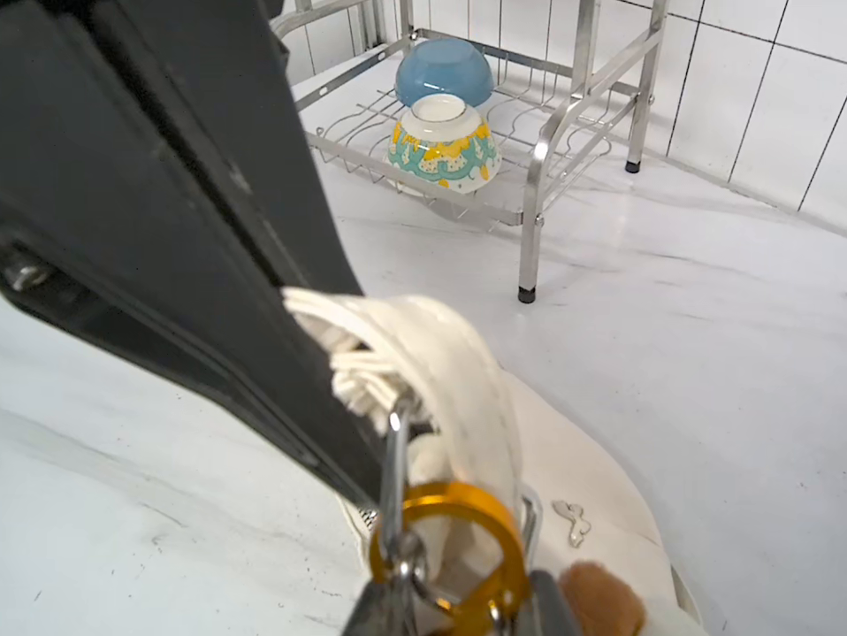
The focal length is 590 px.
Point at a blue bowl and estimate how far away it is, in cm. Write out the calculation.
Pixel: (444, 64)
Edges: (397, 71), (492, 72)
Size in pixels = sqrt((492 - 397)^2 + (72 - 71)^2) = 95 px
Actual size ≈ 10.4 cm
Depth = focal length * actual size / size in pixels = 590 * 10.4 / 95 = 64.6 cm
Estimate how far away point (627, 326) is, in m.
0.501
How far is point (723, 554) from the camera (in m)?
0.371
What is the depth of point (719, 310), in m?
0.508
